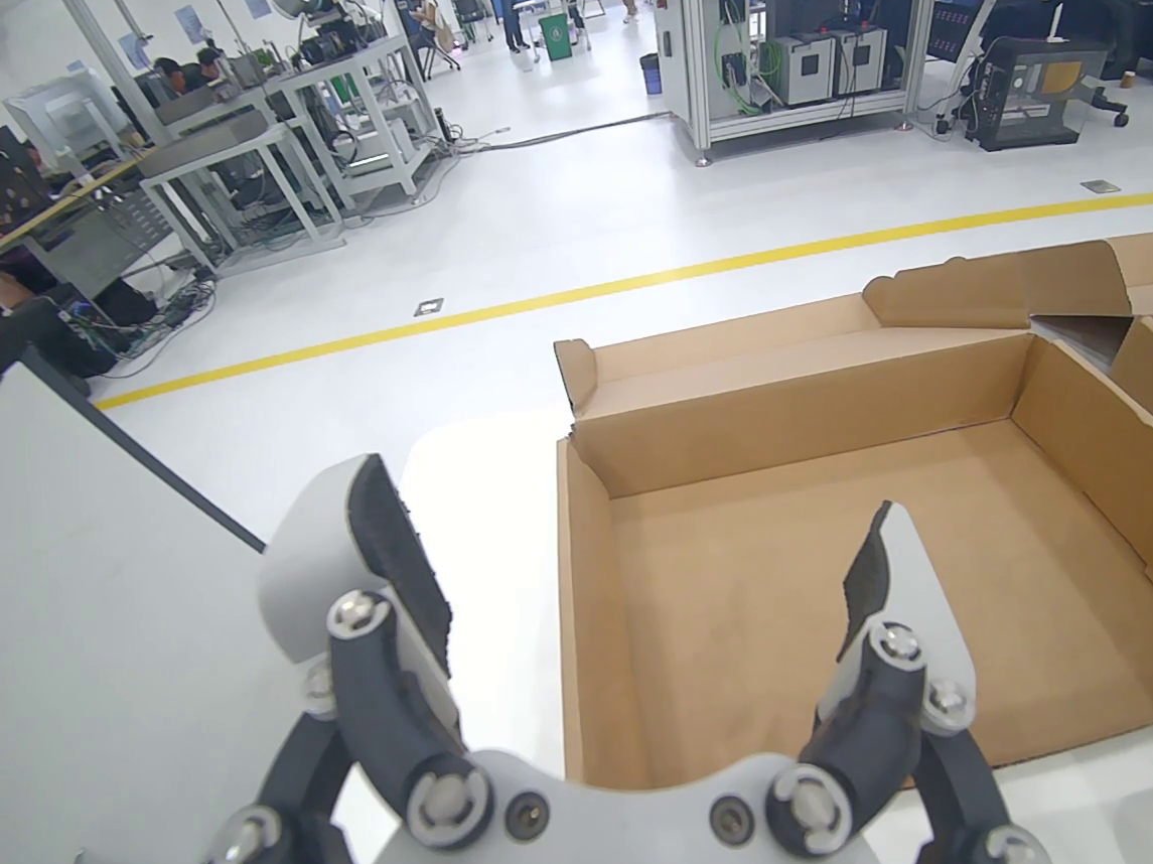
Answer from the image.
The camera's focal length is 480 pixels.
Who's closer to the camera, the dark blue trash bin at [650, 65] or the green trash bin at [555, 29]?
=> The dark blue trash bin
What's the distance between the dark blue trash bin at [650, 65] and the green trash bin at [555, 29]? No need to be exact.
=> Around 2308 mm
